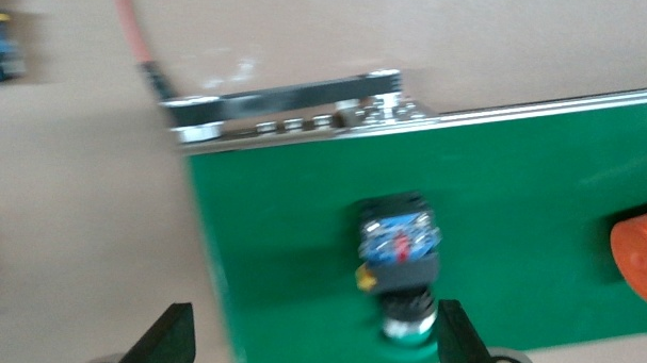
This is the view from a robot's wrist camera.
Aligning the claw with the green-capped button at (400, 262) in the tool frame takes 39 mm right and 1 mm up.
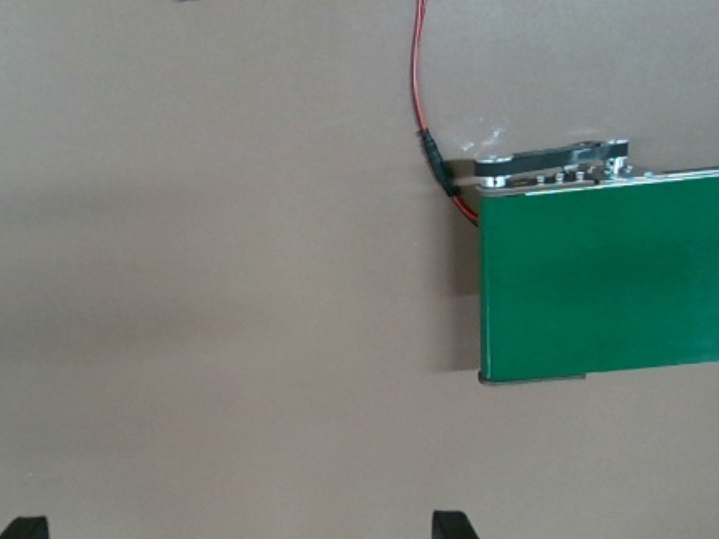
Aligning the claw with the conveyor belt in the tool frame takes 284 mm right and 37 mm up.
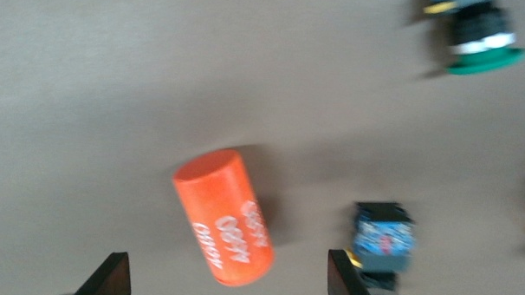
Aligning the claw with the orange cylinder at (223, 217) in the tool frame takes 8 mm left and 4 mm up.
